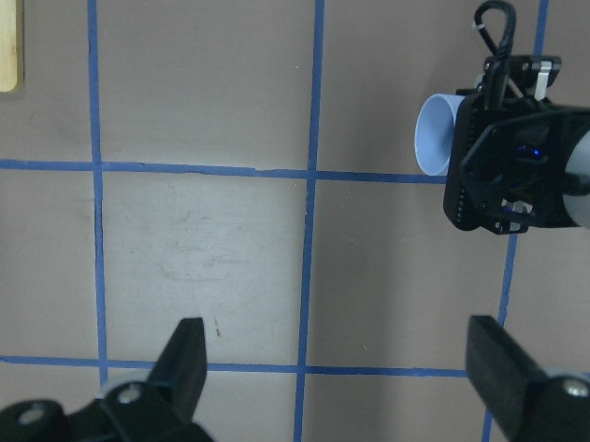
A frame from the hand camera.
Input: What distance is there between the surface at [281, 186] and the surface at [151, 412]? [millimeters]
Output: 402 millimeters
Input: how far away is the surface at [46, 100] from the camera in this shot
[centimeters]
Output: 47.0 centimeters
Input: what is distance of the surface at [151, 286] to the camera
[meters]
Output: 0.508 meters
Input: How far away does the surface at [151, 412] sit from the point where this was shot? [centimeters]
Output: 9.3 centimeters
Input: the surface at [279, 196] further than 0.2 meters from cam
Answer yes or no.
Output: yes
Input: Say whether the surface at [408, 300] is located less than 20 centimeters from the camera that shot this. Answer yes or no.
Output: no
